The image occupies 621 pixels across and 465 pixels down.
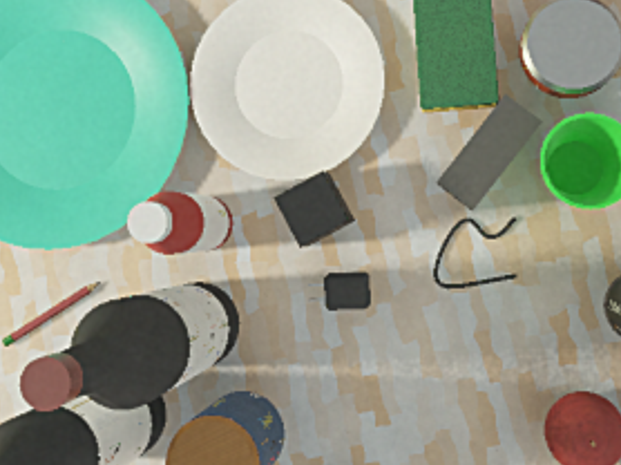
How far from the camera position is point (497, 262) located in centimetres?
75.1

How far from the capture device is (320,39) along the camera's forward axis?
2.526 feet

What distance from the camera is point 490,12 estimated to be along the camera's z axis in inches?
28.42

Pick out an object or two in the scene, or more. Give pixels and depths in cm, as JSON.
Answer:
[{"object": "can", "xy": [224, 452], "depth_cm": 67.7}]

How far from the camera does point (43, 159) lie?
2.664ft

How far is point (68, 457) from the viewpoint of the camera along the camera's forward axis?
60.9cm

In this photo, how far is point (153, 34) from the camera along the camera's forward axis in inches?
30.78
